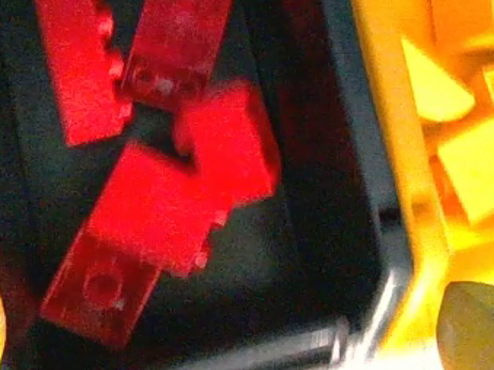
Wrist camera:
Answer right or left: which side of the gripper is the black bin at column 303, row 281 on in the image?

right

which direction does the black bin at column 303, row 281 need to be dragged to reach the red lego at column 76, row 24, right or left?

left

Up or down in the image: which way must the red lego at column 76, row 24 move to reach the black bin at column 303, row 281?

down

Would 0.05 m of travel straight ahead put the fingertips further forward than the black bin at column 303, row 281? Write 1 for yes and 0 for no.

0

